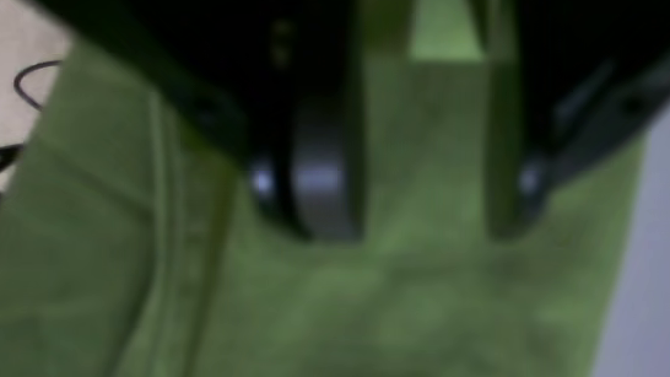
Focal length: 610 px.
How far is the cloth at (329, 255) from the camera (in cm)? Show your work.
Actual size ≈ 13.8 cm
Edges: (31, 139), (592, 357)
Size in the image = √((592 - 31)² + (357 - 139)²) = 602 px
Distance = focal length · actual size / size in the image = 610 · 13.8 / 602 = 14.0 cm
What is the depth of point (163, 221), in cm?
14.3
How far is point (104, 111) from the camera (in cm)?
14.6
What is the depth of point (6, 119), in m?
0.918
